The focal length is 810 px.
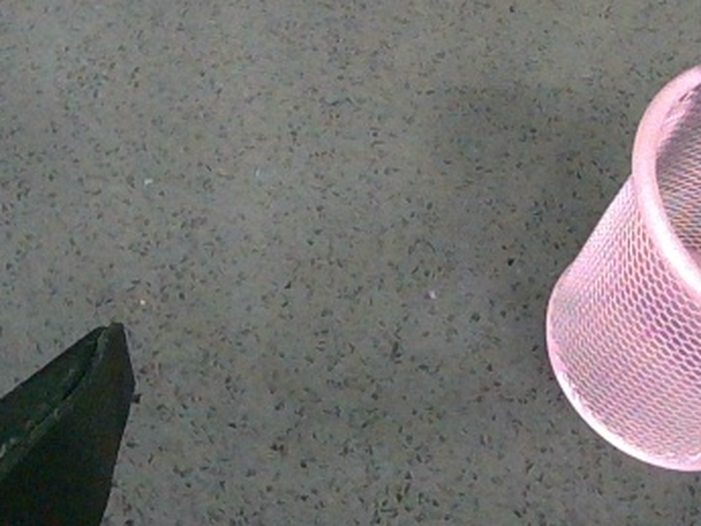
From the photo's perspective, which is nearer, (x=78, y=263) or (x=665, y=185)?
(x=665, y=185)

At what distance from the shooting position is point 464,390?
0.256 metres

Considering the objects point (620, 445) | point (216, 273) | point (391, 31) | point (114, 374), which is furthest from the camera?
point (391, 31)

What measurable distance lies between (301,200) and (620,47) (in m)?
0.160

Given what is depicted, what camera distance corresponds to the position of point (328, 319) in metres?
0.265

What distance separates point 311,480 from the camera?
23.9 centimetres

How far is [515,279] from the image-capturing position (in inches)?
10.92

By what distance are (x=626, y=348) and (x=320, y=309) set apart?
9.8 centimetres

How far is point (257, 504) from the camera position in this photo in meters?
0.235

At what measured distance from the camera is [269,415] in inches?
9.76

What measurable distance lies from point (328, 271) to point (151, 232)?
0.061 metres

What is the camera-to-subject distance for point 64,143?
292 mm

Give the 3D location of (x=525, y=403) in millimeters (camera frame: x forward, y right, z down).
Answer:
(256, 55, 43)

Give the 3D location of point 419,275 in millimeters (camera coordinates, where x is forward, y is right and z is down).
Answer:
(275, 23, 4)

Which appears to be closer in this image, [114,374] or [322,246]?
[114,374]

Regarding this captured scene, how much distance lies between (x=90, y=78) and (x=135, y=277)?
9.1cm

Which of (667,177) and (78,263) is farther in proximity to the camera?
(78,263)

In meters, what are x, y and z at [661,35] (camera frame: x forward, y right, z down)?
(0.345, 0.137, -0.100)

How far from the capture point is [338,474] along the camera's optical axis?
241 millimetres

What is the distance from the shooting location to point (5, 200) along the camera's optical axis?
0.278 meters

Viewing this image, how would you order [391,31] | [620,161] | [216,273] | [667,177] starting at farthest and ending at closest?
[391,31] > [620,161] > [216,273] > [667,177]

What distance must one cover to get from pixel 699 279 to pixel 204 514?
5.74 inches

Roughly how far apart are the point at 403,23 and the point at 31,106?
151 mm
